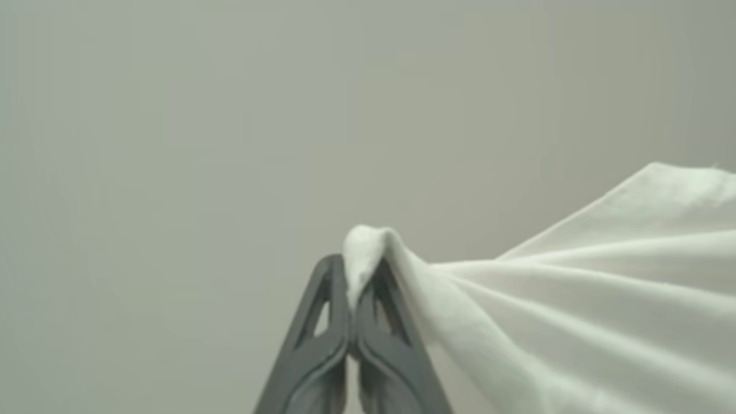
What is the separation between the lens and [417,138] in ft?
1.42

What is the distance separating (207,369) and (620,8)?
18.84 inches

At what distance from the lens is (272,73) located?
15.61 inches

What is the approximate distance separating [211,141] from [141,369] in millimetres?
193

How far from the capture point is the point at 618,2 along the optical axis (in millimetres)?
475

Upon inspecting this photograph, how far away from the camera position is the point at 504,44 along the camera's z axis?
0.45 meters

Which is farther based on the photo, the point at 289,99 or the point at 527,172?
the point at 527,172

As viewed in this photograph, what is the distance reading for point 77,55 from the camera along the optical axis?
0.36 meters

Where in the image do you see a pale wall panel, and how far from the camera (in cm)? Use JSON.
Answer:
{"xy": [185, 88], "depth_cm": 38.3}

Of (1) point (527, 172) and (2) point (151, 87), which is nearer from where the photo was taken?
(2) point (151, 87)

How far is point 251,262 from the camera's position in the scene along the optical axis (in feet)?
1.33

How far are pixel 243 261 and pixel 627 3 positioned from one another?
408mm

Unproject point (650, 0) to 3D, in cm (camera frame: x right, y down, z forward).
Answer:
(25.4, -18.6, 48.2)

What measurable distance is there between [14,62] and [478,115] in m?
0.36

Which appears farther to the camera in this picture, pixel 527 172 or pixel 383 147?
pixel 527 172

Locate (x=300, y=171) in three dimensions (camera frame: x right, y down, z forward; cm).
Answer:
(-5.5, -2.9, 41.3)

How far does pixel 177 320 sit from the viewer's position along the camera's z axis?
15.58 inches

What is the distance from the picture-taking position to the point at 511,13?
0.44 m
